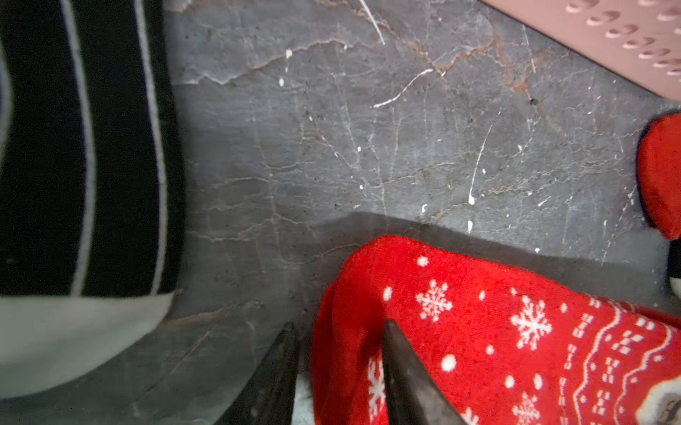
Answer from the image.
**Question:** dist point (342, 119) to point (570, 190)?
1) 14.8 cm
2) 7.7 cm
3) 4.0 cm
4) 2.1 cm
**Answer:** 1)

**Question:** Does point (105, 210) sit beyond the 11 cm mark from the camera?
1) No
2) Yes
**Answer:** 1)

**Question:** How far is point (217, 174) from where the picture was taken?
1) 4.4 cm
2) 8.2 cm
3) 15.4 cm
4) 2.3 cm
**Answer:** 2)

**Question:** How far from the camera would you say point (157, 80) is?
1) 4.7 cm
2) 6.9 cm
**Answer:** 2)

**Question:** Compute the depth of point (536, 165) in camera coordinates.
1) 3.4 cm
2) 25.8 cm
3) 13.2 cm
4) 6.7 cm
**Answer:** 3)

